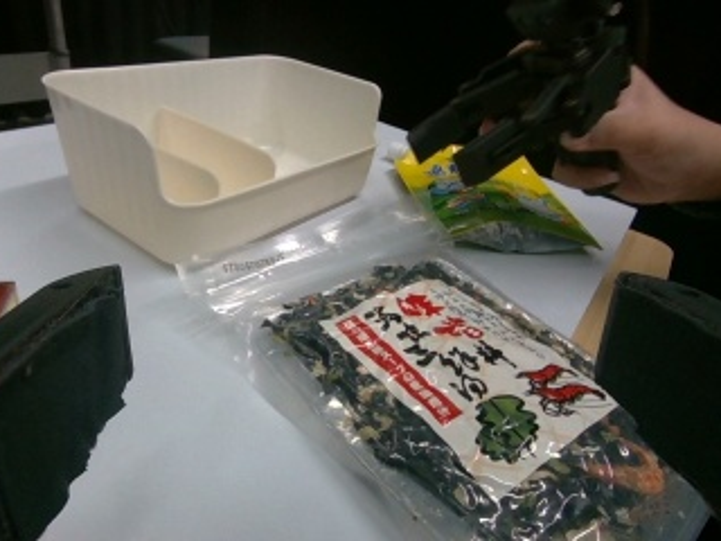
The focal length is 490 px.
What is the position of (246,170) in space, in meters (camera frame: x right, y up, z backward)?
(-0.081, 0.071, -0.339)

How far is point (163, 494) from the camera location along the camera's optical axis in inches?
7.16

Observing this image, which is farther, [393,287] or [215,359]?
[393,287]

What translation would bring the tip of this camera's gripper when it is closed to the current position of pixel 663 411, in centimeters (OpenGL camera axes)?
(4.7, -1.4, 3.5)

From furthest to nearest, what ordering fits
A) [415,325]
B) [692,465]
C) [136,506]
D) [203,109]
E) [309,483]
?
[203,109], [415,325], [309,483], [136,506], [692,465]

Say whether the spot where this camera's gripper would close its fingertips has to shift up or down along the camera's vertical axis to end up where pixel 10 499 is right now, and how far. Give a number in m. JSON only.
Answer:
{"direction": "down", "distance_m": 0.020}

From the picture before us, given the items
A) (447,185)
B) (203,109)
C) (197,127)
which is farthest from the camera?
(447,185)

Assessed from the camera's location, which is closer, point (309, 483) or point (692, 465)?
point (692, 465)

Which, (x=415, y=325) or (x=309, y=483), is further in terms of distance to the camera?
(x=415, y=325)

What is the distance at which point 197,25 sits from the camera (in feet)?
6.688

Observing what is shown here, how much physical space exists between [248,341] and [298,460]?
77mm

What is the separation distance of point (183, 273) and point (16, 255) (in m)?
0.103

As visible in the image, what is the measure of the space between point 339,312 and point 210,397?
0.082 metres

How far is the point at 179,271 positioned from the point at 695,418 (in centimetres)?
27.8

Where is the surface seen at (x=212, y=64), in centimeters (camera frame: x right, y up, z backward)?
(-12.6, 17.6, -40.6)

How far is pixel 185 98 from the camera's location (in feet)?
1.290

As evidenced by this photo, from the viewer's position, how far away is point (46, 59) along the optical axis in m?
1.544

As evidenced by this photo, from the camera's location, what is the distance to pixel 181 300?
279 mm

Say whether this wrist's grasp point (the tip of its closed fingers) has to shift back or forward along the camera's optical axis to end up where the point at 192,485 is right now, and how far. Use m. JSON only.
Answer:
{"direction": "forward", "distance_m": 0.074}

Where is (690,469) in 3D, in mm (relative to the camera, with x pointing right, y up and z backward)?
(48, -29, -75)

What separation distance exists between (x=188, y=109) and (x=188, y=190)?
0.447 feet

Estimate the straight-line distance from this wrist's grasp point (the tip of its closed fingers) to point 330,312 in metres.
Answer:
0.156

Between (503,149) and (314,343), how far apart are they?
160mm

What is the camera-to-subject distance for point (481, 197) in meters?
0.421

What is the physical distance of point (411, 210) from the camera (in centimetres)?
44.3

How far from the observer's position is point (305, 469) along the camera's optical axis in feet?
0.672

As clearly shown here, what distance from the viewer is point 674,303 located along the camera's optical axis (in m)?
0.080
